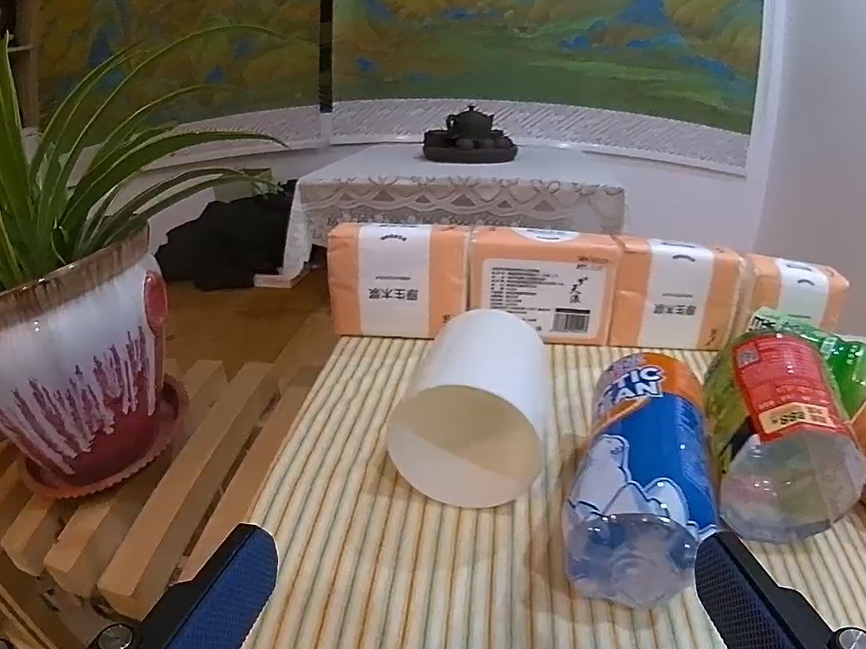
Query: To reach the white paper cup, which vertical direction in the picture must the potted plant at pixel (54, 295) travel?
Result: down
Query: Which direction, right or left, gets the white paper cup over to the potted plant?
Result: left
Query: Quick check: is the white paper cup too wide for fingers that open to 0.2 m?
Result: No.
